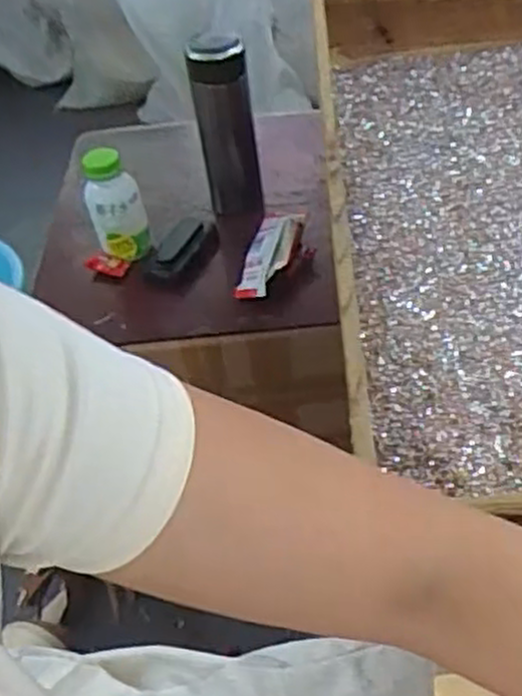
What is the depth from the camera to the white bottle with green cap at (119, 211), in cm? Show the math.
Edges: (95, 147), (134, 261)
Physical size parallel to the image plane ~ 13.4 cm
Size in pixels = sqrt((134 - 95)**2 + (261 - 147)**2) = 120 px
Focal length ~ 800 px
Depth = focal length * physical size / size in pixels = 800 * 13.4 / 120 = 89.3 cm
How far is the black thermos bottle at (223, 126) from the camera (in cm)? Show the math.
Edges: (211, 34), (243, 213)
Physical size parallel to the image plane ~ 21.4 cm
Size in pixels = sqrt((243 - 211)**2 + (213 - 34)**2) = 182 px
Depth = focal length * physical size / size in pixels = 800 * 21.4 / 182 = 94.1 cm
